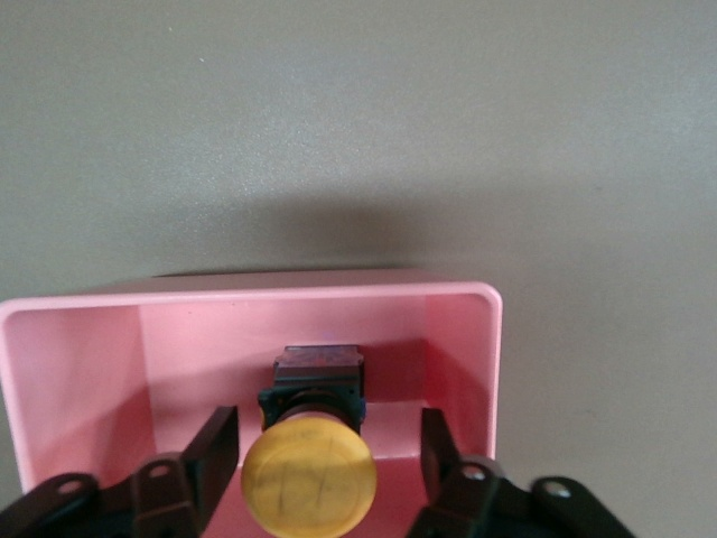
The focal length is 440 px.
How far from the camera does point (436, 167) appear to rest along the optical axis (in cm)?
19.2

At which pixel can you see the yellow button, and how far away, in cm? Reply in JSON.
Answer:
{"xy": [308, 481], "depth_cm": 12.1}

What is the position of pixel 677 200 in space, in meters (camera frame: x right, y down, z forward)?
(0.149, -0.033, 0.202)

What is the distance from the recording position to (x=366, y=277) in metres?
0.159

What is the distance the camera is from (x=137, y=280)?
18.6 centimetres

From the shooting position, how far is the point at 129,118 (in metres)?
0.180

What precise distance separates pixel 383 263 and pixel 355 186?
3.7cm

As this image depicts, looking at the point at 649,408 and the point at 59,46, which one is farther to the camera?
the point at 649,408

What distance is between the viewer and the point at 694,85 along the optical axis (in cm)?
19.4

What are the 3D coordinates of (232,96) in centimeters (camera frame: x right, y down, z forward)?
(-5.4, -7.3, 18.1)

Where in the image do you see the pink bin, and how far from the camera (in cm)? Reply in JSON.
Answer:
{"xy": [259, 294], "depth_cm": 12.7}

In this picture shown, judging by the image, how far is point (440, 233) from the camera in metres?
0.196

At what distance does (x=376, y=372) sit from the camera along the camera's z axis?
20.4cm

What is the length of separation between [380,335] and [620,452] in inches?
5.58

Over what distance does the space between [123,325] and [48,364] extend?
4.3 cm

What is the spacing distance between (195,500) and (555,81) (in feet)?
0.684

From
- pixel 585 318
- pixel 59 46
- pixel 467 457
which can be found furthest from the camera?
pixel 585 318

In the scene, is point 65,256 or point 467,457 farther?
point 65,256

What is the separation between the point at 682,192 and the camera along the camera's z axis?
7.94 inches
